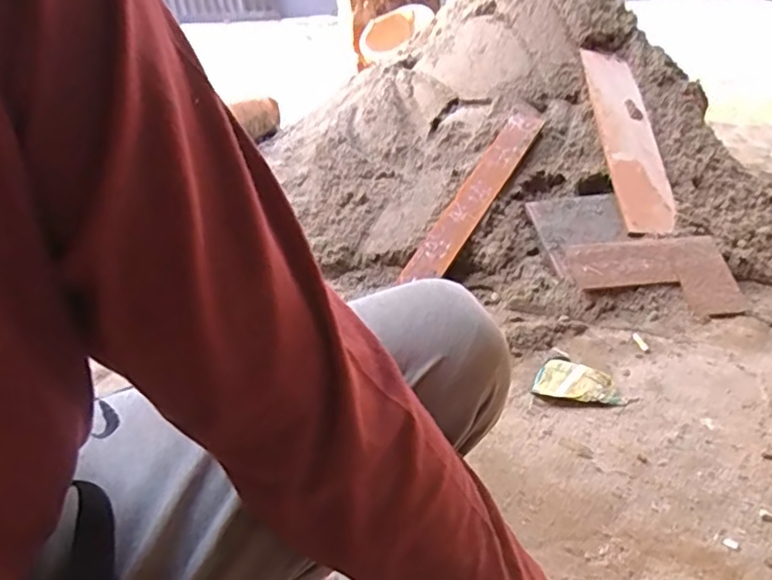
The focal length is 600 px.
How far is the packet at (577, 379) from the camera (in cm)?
88.4
